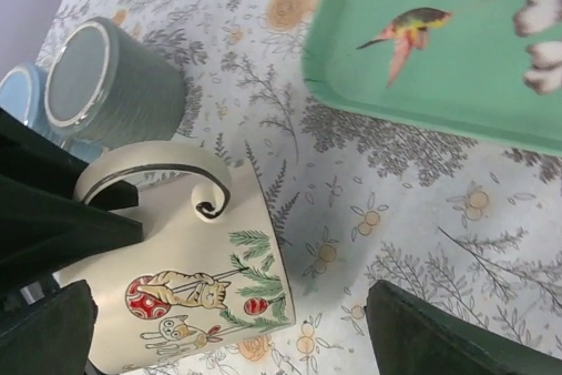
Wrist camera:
Taking x to grow rightward, would the offset dx = x_centre - x_object for the handle be negative or positive? positive
To blur out the part of the green tray at 460,92 for privacy, which half of the image can stay sharp, left or right? left
Is a leftward sweep from the image centre the one that risks meeting the mug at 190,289? yes
Moving the handle the greatest distance sideways to touch a side border, which border, right or left, would it touch? right
